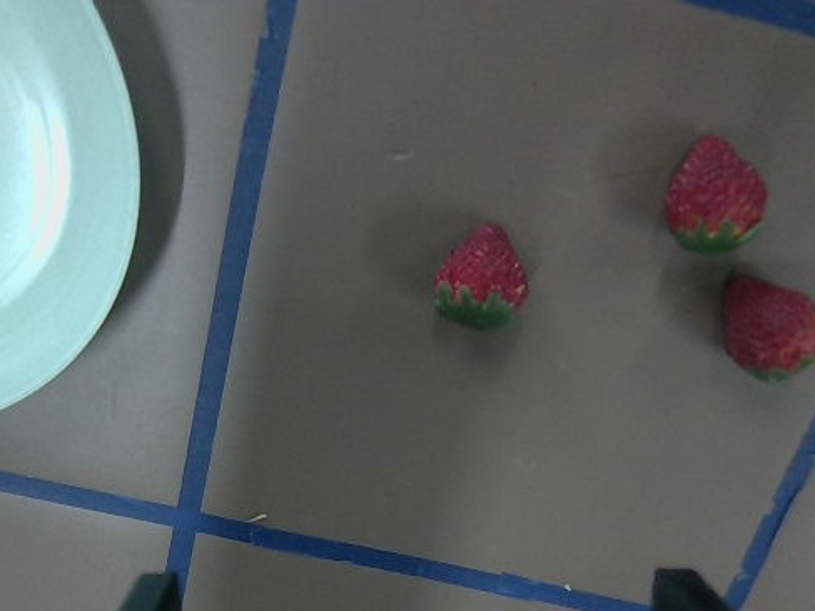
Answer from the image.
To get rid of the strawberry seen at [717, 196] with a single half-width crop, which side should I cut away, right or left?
right
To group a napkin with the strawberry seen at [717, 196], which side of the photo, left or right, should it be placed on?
right
